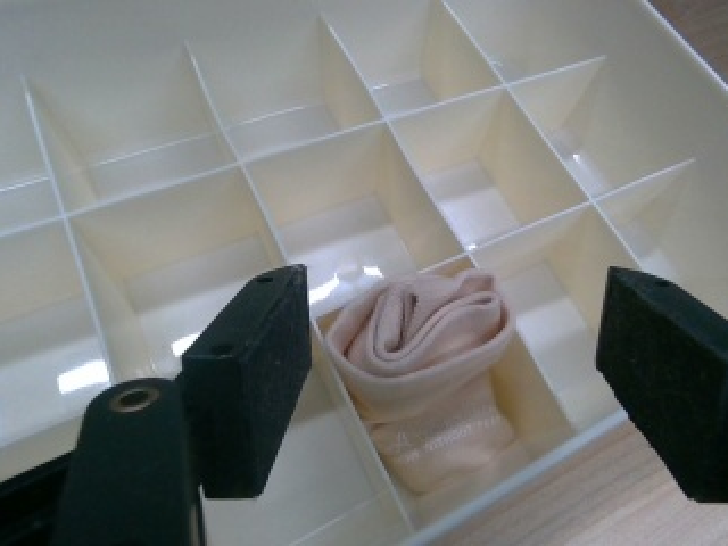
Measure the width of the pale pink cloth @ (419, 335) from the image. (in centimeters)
approx. 5.0 cm

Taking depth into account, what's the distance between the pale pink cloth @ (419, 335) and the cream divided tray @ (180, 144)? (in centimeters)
approx. 15.8 cm

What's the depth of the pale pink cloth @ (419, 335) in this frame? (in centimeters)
approx. 14.1 cm

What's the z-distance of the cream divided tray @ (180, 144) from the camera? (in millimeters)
approx. 227 mm

